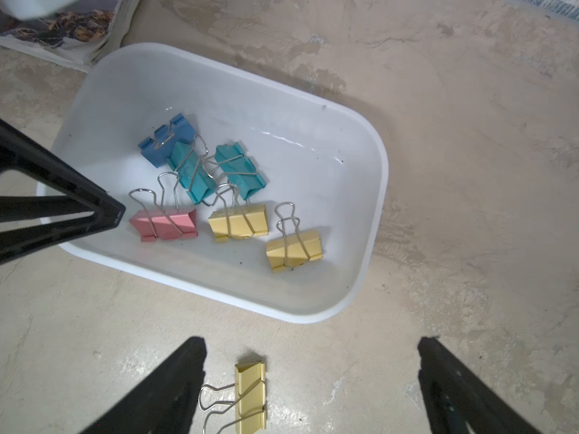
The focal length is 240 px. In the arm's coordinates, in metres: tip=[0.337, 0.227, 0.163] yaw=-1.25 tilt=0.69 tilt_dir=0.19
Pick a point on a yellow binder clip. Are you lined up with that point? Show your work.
Yellow binder clip: at (250, 394)
Spot straight below the gripper: (301, 317)
Offset right in the image: about -0.040 m
Offset up in the image: about -0.068 m
Image right, in the arm's axes = (cos(yaw), sin(yaw)) = (cos(-1.25), sin(-1.25)) = (0.315, -0.949)
Image up, in the arm's axes = (-sin(yaw), cos(yaw)) = (0.949, 0.315)
Move = offset right * image right + offset up * image up = -0.040 * (0.315, -0.949) + (-0.068) * (0.949, 0.315) = (-0.077, 0.017) m
Goal = tip + move = (0.337, 0.227) + (-0.077, 0.017) = (0.260, 0.244) m
Length of the move = sqrt((-0.077)^2 + 0.017^2) = 0.079 m
Lined up (within 0.02 m)? 0.079 >= 0.02, so no
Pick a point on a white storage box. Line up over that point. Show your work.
White storage box: at (307, 166)
Spot straight below the gripper: (301, 317)
Offset right in the image: about 0.007 m
Offset up in the image: about 0.133 m
Image right, in the arm's axes = (cos(yaw), sin(yaw)) = (cos(-1.25), sin(-1.25)) = (0.315, -0.949)
Image up, in the arm's axes = (-sin(yaw), cos(yaw)) = (0.949, 0.315)
Move = offset right * image right + offset up * image up = 0.007 * (0.315, -0.949) + 0.133 * (0.949, 0.315) = (0.128, 0.035) m
Goal = tip + move = (0.337, 0.227) + (0.128, 0.035) = (0.465, 0.262) m
Length of the move = sqrt(0.128^2 + 0.035^2) = 0.133 m
Already lined up (within 0.02 m)? 0.133 >= 0.02, so no
